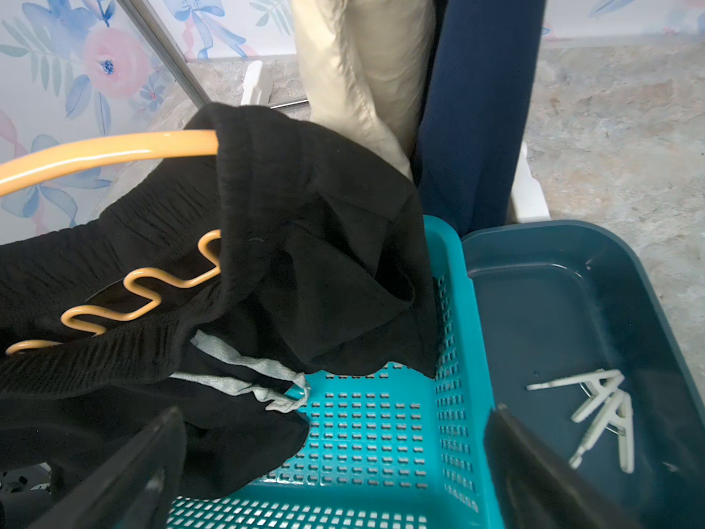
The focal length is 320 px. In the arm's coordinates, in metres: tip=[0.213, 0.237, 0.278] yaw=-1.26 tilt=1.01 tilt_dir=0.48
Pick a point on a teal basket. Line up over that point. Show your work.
Teal basket: pixel (388, 466)
Going straight down, the gripper lands at: (411, 437)
Gap right in the picture ≈ -0.025 m
Gap up in the picture ≈ -0.023 m
Picture right, in the arm's axes = (cos(yaw), sin(yaw)) = (cos(-1.26), sin(-1.26)) = (0.306, -0.952)
Picture up, in the arm's axes = (-sin(yaw), cos(yaw)) = (0.952, 0.306)
Move = gap right · picture right + gap up · picture up = -0.025 · (0.306, -0.952) + (-0.023) · (0.952, 0.306) = (-0.030, 0.017) m
Target = tip + move = (0.213, 0.237) + (-0.030, 0.017) = (0.183, 0.254) m
Distance to move = √((-0.030)² + 0.017²) = 0.034 m
Lined up already (within 0.02 m)? 0.034 ≥ 0.02, so no
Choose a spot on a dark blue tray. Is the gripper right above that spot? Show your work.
Dark blue tray: pixel (571, 311)
Going straight down, the gripper lands at: (411, 437)
Gap right in the picture ≈ 0.173 m
Gap up in the picture ≈ 0.107 m
Picture right, in the arm's axes = (cos(yaw), sin(yaw)) = (cos(-1.26), sin(-1.26)) = (0.306, -0.952)
Picture up, in the arm's axes = (-sin(yaw), cos(yaw)) = (0.952, 0.306)
Move = gap right · picture right + gap up · picture up = 0.173 · (0.306, -0.952) + 0.107 · (0.952, 0.306) = (0.155, -0.132) m
Target = tip + move = (0.213, 0.237) + (0.155, -0.132) = (0.368, 0.105) m
Distance to move = √(0.155² + (-0.132)²) = 0.204 m
Lined up (within 0.02 m)? 0.204 ≥ 0.02, so no
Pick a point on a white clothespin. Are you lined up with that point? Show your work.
White clothespin: pixel (615, 415)
Going straight down, the gripper lands at: (411, 437)
Gap right in the picture ≈ 0.178 m
Gap up in the picture ≈ 0.016 m
Picture right, in the arm's axes = (cos(yaw), sin(yaw)) = (cos(-1.26), sin(-1.26)) = (0.306, -0.952)
Picture up, in the arm's axes = (-sin(yaw), cos(yaw)) = (0.952, 0.306)
Move = gap right · picture right + gap up · picture up = 0.178 · (0.306, -0.952) + 0.016 · (0.952, 0.306) = (0.070, -0.165) m
Target = tip + move = (0.213, 0.237) + (0.070, -0.165) = (0.283, 0.072) m
Distance to move = √(0.070² + (-0.165)²) = 0.179 m
Lined up (within 0.02 m)? 0.179 ≥ 0.02, so no
